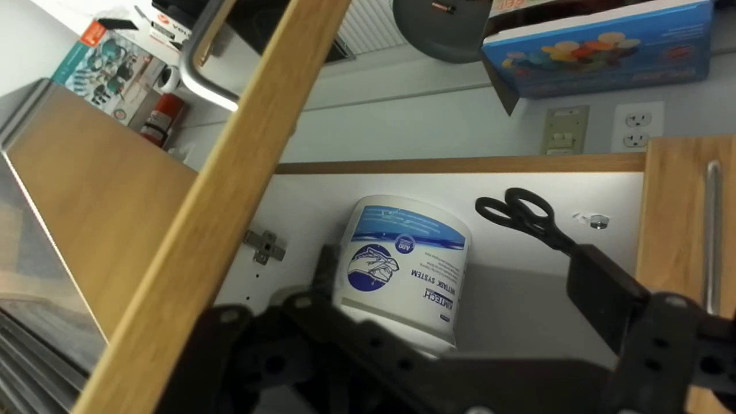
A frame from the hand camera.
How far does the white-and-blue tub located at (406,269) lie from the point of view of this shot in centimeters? 46.7 centimetres
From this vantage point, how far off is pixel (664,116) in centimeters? 66.2 centimetres
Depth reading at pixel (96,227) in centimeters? 43.2 centimetres
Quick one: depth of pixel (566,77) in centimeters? 69.7 centimetres
